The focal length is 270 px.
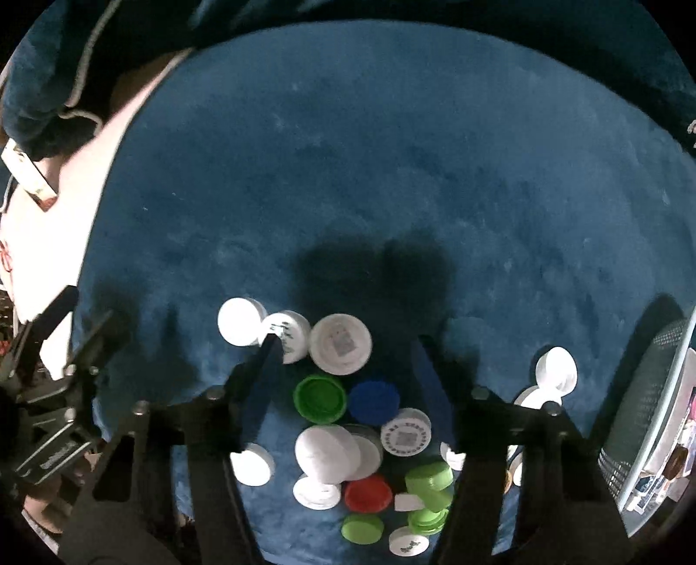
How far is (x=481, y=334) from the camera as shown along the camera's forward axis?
0.16m

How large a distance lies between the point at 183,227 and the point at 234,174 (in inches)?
2.44

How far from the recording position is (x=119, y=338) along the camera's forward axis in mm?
190

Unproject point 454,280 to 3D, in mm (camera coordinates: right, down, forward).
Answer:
(73, 0, 167)

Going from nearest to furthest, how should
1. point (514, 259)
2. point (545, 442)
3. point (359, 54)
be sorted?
1. point (545, 442)
2. point (514, 259)
3. point (359, 54)

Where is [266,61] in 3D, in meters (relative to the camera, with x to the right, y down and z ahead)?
(-0.084, -0.237, 0.208)

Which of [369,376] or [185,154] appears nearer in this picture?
[369,376]

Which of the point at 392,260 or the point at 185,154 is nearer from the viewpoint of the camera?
the point at 392,260

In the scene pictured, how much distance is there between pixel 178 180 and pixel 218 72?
0.479 ft

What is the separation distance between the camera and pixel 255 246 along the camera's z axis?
183 millimetres

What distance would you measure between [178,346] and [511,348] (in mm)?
252

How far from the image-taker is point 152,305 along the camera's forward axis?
0.19m

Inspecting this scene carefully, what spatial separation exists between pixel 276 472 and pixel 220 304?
0.14 m

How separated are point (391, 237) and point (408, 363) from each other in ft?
0.27

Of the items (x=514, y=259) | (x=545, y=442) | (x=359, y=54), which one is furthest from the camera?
(x=359, y=54)

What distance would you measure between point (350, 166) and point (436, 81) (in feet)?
0.42

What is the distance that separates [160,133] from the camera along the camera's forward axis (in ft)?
0.70

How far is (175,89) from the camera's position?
0.21m

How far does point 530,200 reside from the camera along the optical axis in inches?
6.55

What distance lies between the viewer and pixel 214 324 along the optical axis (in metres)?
0.18

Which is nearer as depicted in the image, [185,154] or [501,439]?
[501,439]

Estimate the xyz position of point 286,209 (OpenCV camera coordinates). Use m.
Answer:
(-0.041, -0.051, 0.184)

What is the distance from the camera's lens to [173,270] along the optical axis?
0.19m
